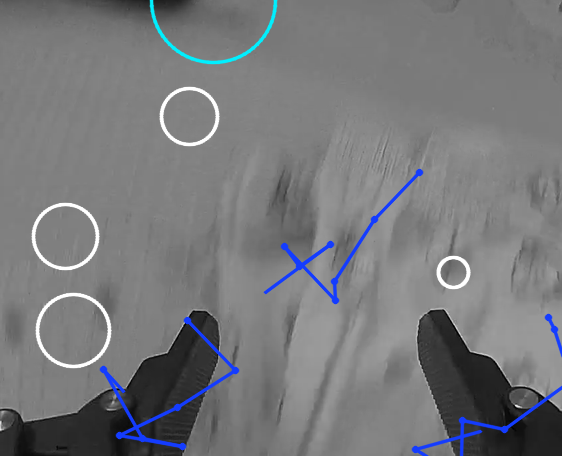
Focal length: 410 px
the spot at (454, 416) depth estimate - 3.2 inches
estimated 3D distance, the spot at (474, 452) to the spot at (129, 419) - 2.8 inches
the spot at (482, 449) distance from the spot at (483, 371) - 0.9 inches
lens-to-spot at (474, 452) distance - 2.7 inches
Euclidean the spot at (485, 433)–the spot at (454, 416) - 0.6 inches
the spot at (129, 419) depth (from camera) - 3.0 inches
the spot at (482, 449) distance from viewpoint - 2.5 inches
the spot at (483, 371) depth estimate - 3.3 inches
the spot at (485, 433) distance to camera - 2.6 inches
